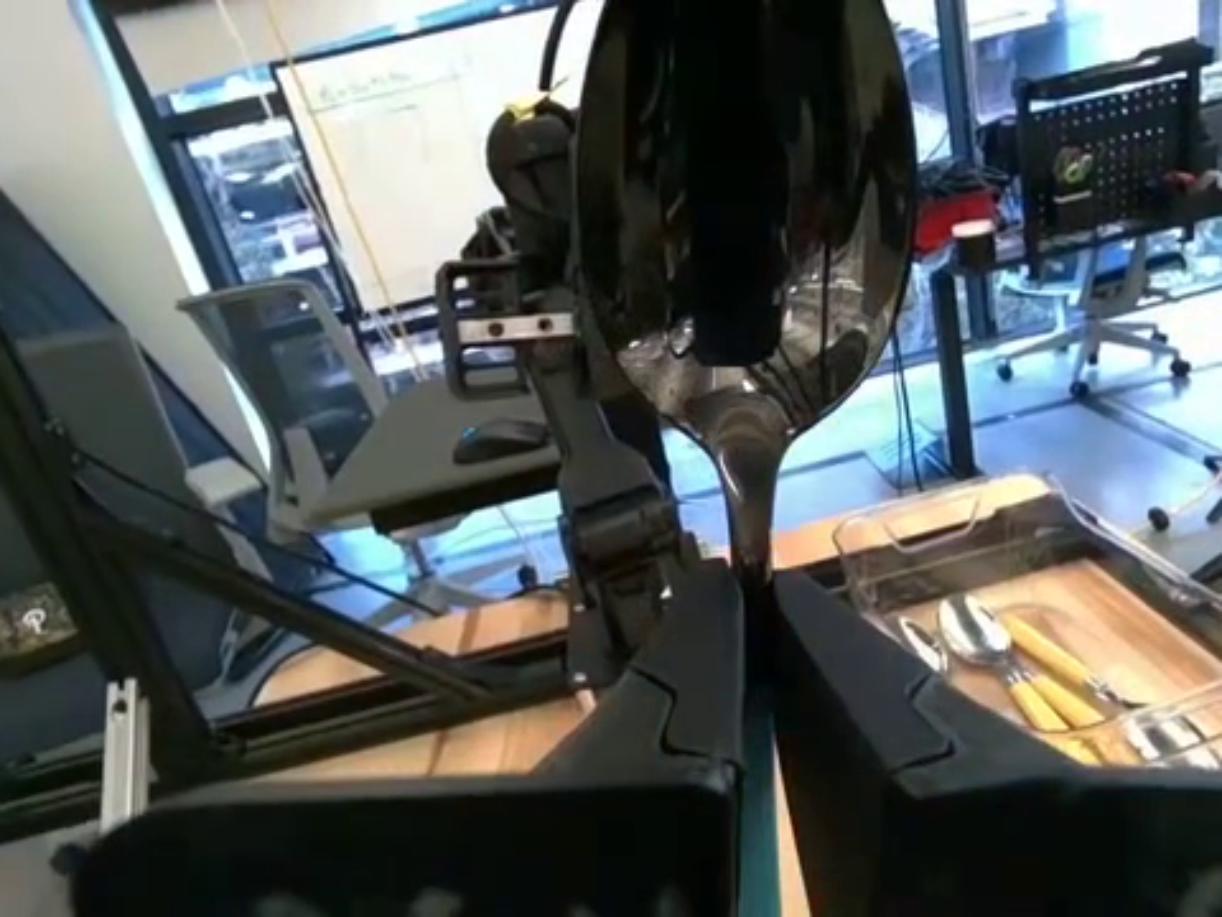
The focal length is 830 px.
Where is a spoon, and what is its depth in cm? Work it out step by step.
Position in the image: (747, 131)
Edge pixels: (586, 299), (899, 299)
Size in pixels = 899 - 586 = 313 px
Actual size ≈ 3.9 cm
Distance = focal length * actual size / size in pixels = 830 * 3.9 / 313 = 10.3 cm
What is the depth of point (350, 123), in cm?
297.6
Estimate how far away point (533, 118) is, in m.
0.40
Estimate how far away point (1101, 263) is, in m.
3.07
